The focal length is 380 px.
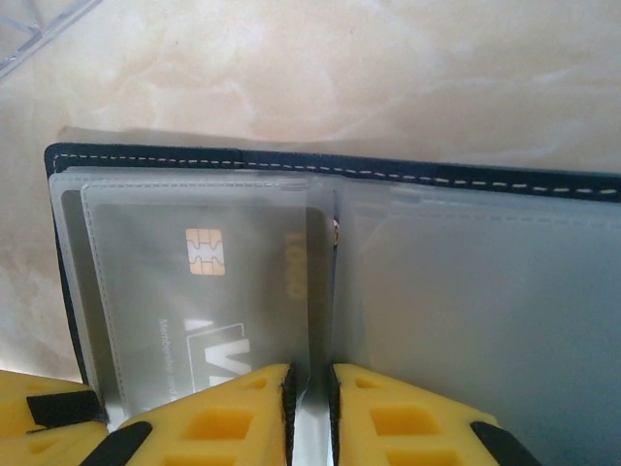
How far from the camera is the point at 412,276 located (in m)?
0.07

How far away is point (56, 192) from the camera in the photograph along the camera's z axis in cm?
9.2

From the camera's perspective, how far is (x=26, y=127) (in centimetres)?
11.0

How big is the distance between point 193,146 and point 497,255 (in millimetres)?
71

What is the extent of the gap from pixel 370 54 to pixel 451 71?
0.02 meters

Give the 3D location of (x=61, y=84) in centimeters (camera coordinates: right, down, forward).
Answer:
(-6.7, -4.1, 10.1)

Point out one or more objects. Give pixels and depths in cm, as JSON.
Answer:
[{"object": "black card", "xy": [194, 282], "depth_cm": 8.8}]

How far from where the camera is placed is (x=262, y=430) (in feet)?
0.20

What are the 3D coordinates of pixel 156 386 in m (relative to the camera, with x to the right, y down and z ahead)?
(-0.041, 0.039, 0.100)

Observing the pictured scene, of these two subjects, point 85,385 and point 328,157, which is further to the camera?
point 85,385

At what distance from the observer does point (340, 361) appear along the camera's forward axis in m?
0.09

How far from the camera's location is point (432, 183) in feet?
0.24

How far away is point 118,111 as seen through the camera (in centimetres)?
9.7

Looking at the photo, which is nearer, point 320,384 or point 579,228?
point 579,228

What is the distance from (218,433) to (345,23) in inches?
3.22

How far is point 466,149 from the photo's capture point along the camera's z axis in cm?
7.3

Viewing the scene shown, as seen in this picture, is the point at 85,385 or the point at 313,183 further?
the point at 85,385
